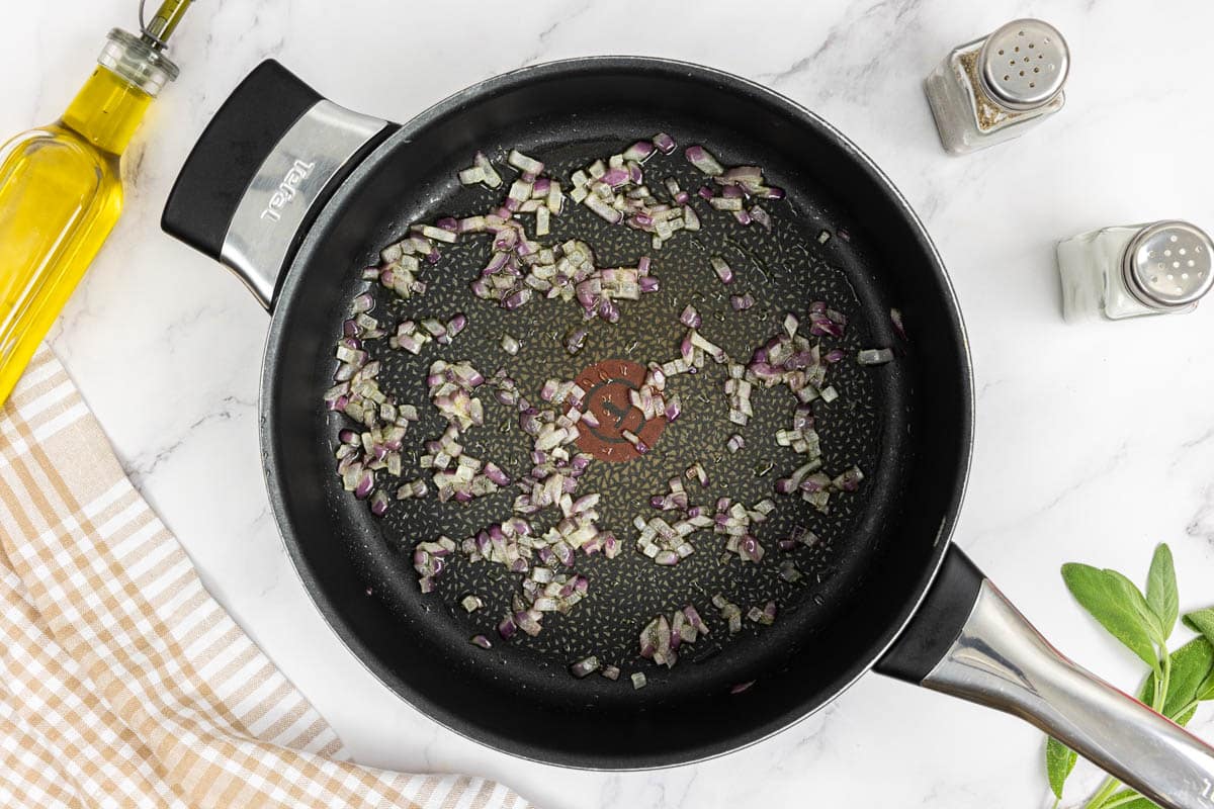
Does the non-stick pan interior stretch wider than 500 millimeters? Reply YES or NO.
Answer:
NO.
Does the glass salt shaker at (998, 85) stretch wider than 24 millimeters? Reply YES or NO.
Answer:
YES.
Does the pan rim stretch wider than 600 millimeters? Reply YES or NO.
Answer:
NO.
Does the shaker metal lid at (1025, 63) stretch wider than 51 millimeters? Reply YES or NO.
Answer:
NO.
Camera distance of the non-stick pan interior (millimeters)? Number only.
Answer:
498
